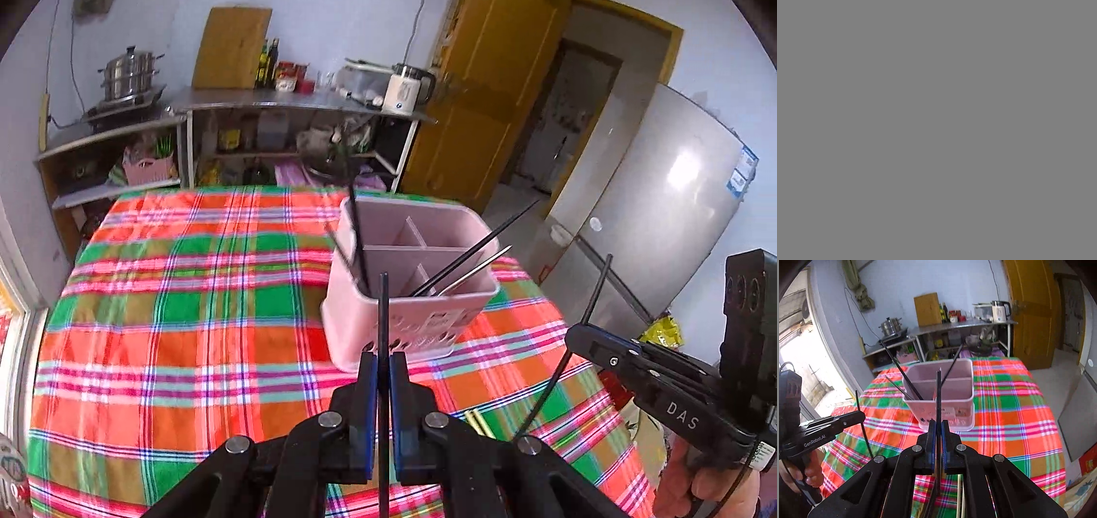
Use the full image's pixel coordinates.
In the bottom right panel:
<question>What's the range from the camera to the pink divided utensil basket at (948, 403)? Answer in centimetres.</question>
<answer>23 centimeters</answer>
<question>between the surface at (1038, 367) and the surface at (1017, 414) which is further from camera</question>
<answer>the surface at (1038, 367)</answer>
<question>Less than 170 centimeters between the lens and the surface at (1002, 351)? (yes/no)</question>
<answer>yes</answer>
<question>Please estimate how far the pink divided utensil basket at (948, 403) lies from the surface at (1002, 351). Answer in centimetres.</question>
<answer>140 centimeters</answer>
